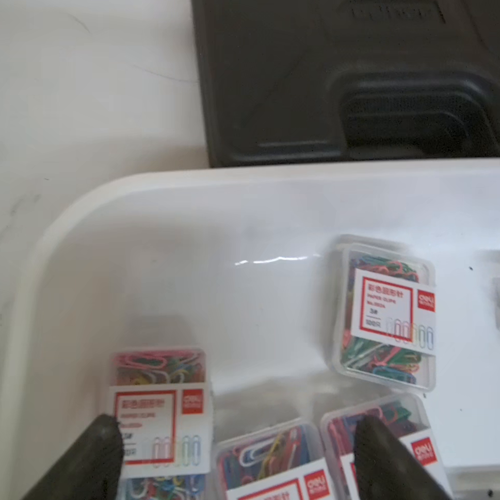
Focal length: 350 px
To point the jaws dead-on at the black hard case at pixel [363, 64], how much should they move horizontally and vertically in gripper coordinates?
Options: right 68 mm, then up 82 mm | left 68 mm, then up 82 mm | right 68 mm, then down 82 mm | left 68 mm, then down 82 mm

right 68 mm, then up 82 mm

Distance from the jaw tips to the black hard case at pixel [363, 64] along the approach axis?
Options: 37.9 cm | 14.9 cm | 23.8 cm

14.9 cm

